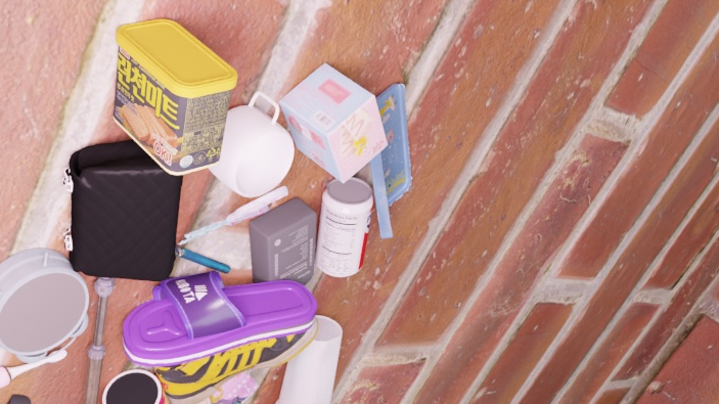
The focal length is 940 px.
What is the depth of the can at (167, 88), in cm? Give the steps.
Edges: (174, 21), (174, 175)
Physical span parallel to the image plane ~ 15.5 cm
Apparent span = 175 - 21 = 154 px
Depth = focal length * physical span / apparent span = 940 * 15.5 / 154 = 94.6 cm
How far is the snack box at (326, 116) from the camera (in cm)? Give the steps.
Edges: (300, 82), (369, 162)
Physical span parallel to the image plane ~ 12.9 cm
Apparent span = sqrt((369 - 300)**2 + (162 - 82)**2) = 106 px
Depth = focal length * physical span / apparent span = 940 * 12.9 / 106 = 114.4 cm
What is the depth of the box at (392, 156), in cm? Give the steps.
Edges: (382, 92), (392, 236)
Physical span parallel to the image plane ~ 20.0 cm
Apparent span = sqrt((392 - 382)**2 + (236 - 92)**2) = 144 px
Depth = focal length * physical span / apparent span = 940 * 20.0 / 144 = 130.6 cm
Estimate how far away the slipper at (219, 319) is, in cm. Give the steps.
Edges: (122, 340), (309, 290)
Physical span parallel to the image plane ~ 24.7 cm
Apparent span = sqrt((309 - 122)**2 + (340 - 290)**2) = 194 px
Depth = focal length * physical span / apparent span = 940 * 24.7 / 194 = 119.7 cm
